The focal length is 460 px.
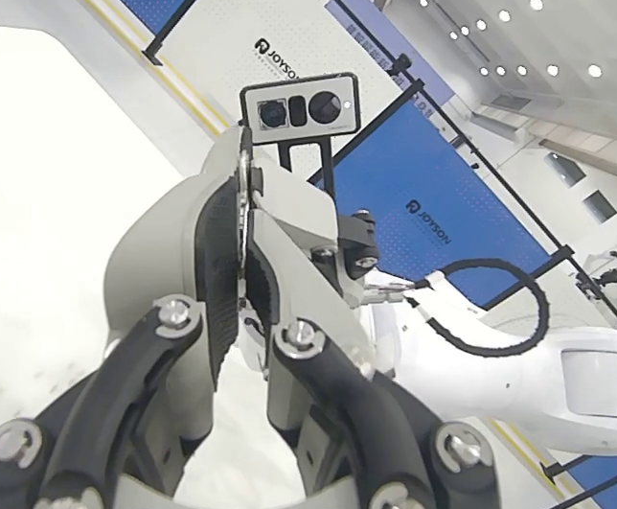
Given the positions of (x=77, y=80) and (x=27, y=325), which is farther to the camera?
(x=77, y=80)

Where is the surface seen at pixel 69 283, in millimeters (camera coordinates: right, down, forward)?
(-199, 25, 362)

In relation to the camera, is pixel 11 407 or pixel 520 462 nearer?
pixel 11 407

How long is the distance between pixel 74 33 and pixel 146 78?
1.782 ft

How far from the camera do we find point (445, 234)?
3.364 metres

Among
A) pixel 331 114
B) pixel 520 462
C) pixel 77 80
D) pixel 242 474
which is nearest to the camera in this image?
pixel 331 114

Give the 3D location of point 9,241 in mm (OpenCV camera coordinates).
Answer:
(-236, -9, 333)

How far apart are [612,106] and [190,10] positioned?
632.4 cm

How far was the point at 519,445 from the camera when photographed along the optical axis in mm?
4444

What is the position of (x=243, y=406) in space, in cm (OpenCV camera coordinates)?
(-6.6, 15.4, 47.1)

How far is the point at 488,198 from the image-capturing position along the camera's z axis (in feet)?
10.648

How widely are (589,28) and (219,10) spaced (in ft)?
17.008

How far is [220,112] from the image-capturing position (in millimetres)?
3181

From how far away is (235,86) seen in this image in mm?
3093

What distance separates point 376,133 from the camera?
3.140 m

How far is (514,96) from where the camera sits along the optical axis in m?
7.011

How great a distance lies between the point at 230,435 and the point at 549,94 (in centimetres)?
792.1

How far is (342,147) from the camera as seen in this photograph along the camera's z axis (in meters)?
3.176

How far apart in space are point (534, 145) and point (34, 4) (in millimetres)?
6384

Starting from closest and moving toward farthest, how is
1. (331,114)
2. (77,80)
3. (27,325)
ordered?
(331,114) < (27,325) < (77,80)

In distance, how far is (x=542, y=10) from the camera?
6.136m

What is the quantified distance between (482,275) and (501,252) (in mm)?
207
